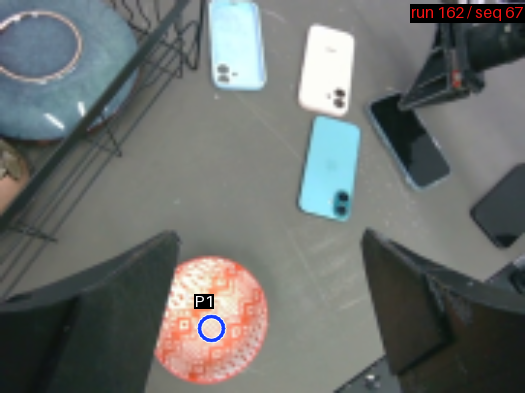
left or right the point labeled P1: left
